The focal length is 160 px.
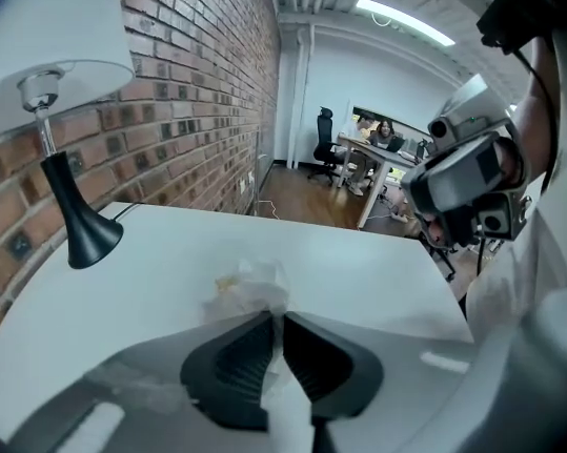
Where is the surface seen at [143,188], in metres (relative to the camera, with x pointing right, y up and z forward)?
(-0.357, 0.101, 0.320)

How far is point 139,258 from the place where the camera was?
0.14 metres

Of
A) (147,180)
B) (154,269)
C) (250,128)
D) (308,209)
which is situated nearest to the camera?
(154,269)

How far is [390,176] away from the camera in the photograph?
276.1cm

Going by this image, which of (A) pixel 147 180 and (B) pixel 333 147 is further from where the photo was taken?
(B) pixel 333 147

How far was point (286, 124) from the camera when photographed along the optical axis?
8.177 ft

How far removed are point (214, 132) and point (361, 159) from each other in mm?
2103

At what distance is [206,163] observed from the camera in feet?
2.04

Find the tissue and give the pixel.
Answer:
[252, 287]

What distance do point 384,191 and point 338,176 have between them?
83.9 cm

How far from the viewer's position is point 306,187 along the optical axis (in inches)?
88.38

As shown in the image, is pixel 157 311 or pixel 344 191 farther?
pixel 344 191

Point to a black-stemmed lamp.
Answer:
(73, 215)

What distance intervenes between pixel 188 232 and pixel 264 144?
195.2 centimetres

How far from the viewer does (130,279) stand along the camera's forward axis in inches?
4.72

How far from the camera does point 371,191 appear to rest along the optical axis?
1357mm

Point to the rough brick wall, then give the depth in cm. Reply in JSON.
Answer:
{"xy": [193, 94], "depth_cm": 41.7}

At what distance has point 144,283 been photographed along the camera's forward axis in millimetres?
121

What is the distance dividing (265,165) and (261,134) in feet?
1.96

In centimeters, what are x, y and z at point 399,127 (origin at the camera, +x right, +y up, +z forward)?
(206.5, 175.4, 225.5)
